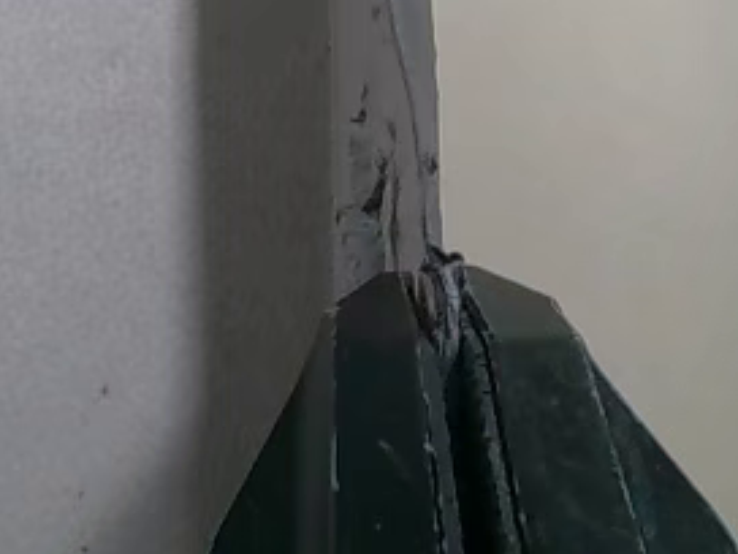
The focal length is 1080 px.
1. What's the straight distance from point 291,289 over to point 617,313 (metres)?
0.042 meters
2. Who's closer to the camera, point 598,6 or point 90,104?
point 90,104
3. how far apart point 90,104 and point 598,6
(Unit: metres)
0.070 meters
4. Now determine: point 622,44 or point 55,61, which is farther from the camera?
point 622,44
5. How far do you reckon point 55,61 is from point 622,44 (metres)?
0.075 meters
